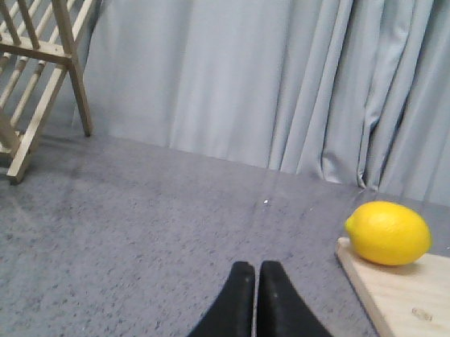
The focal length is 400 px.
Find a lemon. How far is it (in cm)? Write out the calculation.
Position in the image: (390, 232)
Opposite edges: (348, 233), (431, 233)
Size in the image = 431 - 348 = 83 px
True size ~ 8.4 cm
Depth = focal length * true size / size in the image = 400 * 8.4 / 83 = 40.5 cm
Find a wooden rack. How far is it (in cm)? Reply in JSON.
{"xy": [36, 72], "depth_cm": 54.2}
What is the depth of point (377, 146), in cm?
77.8
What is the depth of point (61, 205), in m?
0.432
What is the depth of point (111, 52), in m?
0.707
